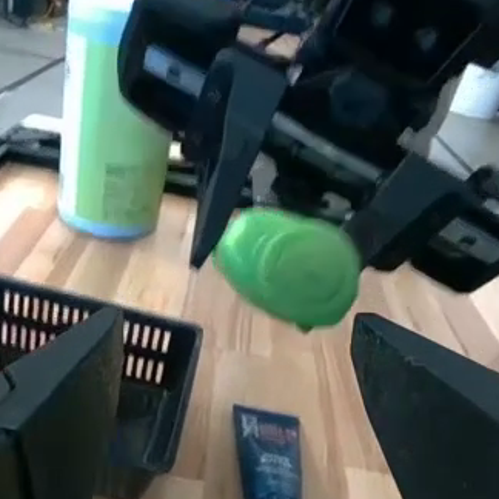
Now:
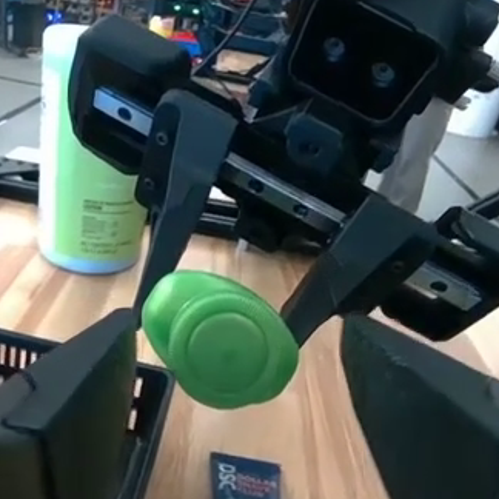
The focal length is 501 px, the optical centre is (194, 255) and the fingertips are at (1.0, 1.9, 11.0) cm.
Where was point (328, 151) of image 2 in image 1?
[371, 111]
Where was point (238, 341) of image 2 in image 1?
[319, 262]
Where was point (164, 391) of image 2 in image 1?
[191, 349]
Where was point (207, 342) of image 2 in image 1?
[292, 263]
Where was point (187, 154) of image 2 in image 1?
[240, 110]
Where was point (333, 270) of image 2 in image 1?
[374, 219]
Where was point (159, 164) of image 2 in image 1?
[211, 119]
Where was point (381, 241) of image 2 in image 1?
[418, 195]
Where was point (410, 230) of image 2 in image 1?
[446, 186]
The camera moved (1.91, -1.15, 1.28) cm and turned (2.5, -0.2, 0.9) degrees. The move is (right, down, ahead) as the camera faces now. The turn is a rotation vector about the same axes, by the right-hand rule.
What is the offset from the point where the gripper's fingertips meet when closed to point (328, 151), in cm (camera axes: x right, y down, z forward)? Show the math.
Same point in image 1: (371, 111)
Lens distortion: small
Without the rotation = (371, 111) rotated by (-2.5, 0.2, -0.9) degrees = (369, 131)
Disparity in x = 369 − 328 = 41 px
Pixels from centre = 369 − 194 = 175 px
Depth = (focal length × move right − pixels from centre × move ahead) ÷ disparity = (501 × 1.91 − 175 × 1.28) ÷ 41 = (956.91 − 224) ÷ 41 = 732.91 ÷ 41 = 17.9 cm
Right of the camera = (x − centre x) × depth ÷ focal length = (328 − 194) × 17.9 ÷ 501 = 4.8 cm
Down from the camera = (y − centre y) × depth ÷ focal length = (151 − 255) × 17.9 ÷ 501 = -3.7 cm
Offset = (right, down, depth) − fingertips = (4.8, -3.7, 17.9) − (1.0, 1.9, 11.0) = (3.8, -5.6, 6.9) cm
If I closed now, would that point be between the fingertips? no
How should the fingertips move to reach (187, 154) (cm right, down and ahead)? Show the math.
Same point in image 1: (240, 110)
Lens distortion: small
Without the rotation = (240, 110) rotated by (-2.5, 0.2, -0.9) degrees = (239, 133)
Disparity in x = 239 − 187 = 52 px
Pixels from centre = 239 − 194 = 45 px
Depth = (focal length × move right − pixels from centre × move ahead) ÷ disparity = (501 × 1.91 − 45 × 1.28) ÷ 52 = (956.91 − 57.6) ÷ 52 = 899.31 ÷ 52 = 17.3 cm
Right of the camera = (x − centre x) × depth ÷ focal length = (187 − 194) × 17.3 ÷ 501 = -0.2 cm
Down from the camera = (y − centre y) × depth ÷ focal length = (154 − 255) × 17.3 ÷ 501 = -3.5 cm
Offset = (right, down, depth) − fingertips = (-0.2, -3.5, 17.3) − (1.0, 1.9, 11.0) = (-1.2, -5.4, 6.3) cm
If I closed now, would that point be between the fingertips? no
